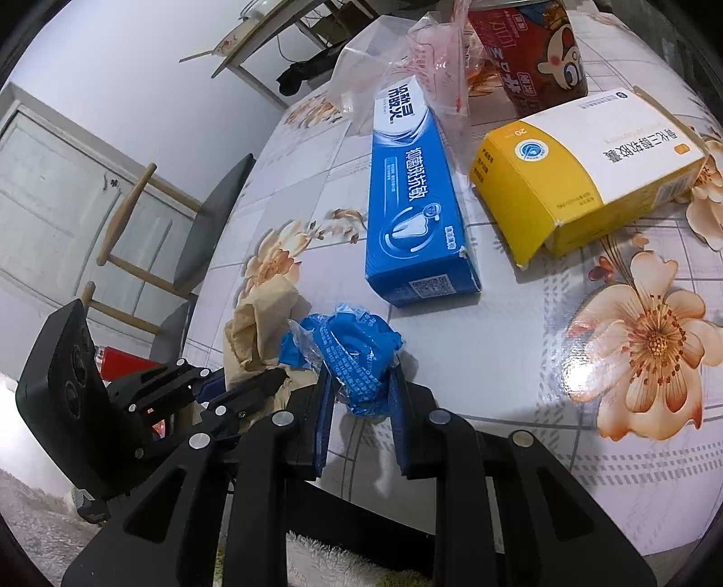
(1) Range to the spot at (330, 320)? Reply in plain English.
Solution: Roughly 4.4 inches.
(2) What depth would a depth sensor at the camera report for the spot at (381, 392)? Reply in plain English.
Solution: Depth: 4.0 inches.
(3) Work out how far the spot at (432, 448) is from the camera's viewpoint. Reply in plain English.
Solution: About 2.7 inches.
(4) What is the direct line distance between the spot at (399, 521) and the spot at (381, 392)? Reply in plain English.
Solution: Somewhere around 2.9 inches.
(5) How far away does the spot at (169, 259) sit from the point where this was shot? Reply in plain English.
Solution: Looks like 52.0 inches.
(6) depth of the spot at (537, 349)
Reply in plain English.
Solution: It's 3.8 inches away.
